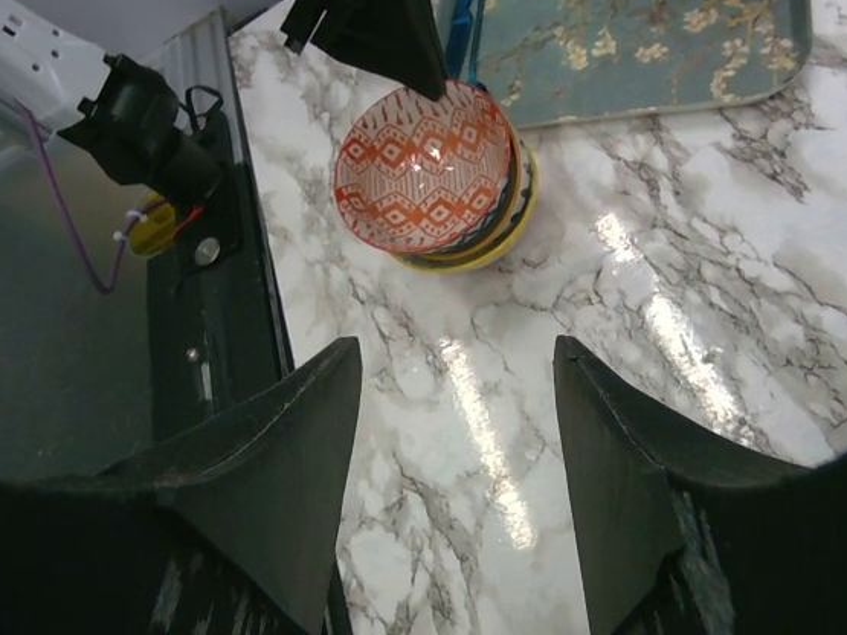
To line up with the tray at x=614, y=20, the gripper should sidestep right.
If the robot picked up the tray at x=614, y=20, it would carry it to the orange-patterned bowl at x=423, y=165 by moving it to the left in the frame.
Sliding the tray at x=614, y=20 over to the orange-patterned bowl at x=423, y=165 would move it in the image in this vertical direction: down.
